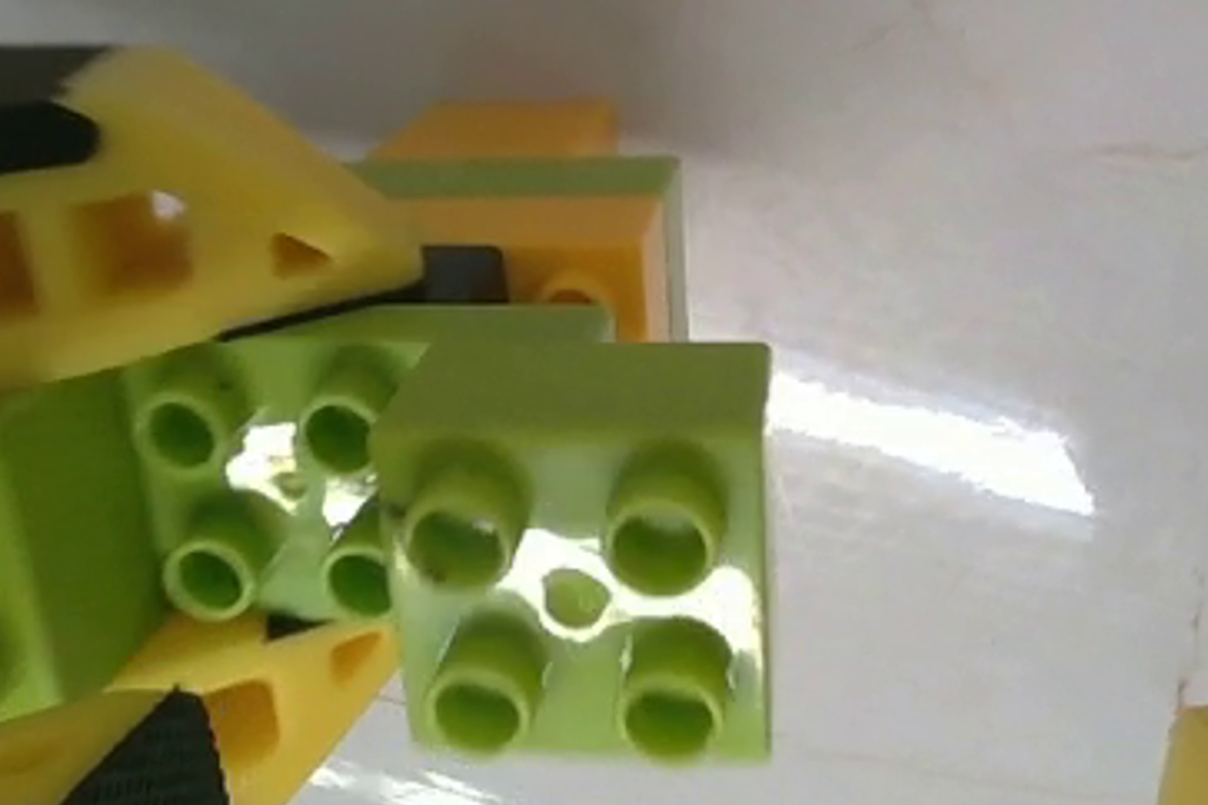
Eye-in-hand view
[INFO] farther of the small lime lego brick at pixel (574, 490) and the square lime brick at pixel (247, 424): the square lime brick
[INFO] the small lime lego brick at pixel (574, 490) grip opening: 2.9 cm
